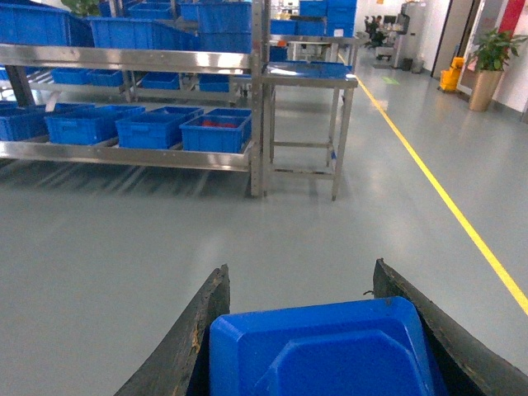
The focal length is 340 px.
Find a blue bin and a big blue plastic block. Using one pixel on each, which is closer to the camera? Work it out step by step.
Blue bin: at (215, 139), depth ≈ 193.9 cm
Big blue plastic block: at (365, 363), depth ≈ 6.2 cm
Compare the depths: 6.2 < 193.9
Closer: big blue plastic block
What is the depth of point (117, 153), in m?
1.998
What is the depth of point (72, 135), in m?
2.032
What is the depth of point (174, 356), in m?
0.063
